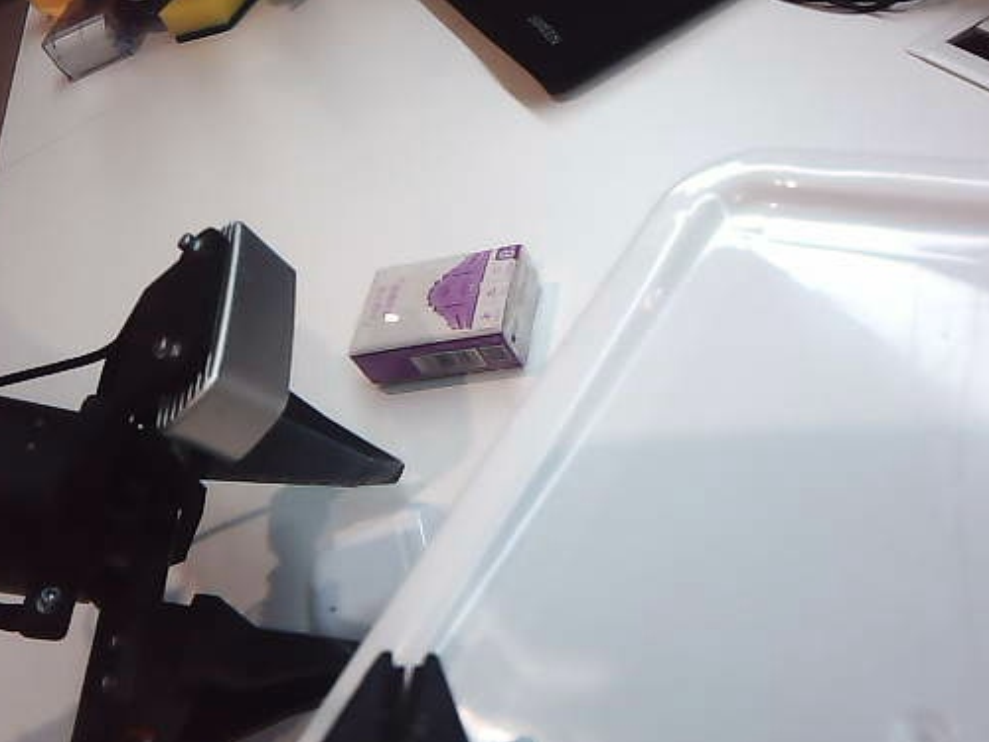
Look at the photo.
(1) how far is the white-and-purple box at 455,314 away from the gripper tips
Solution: 0.29m
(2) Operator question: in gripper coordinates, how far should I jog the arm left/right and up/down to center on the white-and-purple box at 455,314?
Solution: left: 0.01m, down: 0.11m
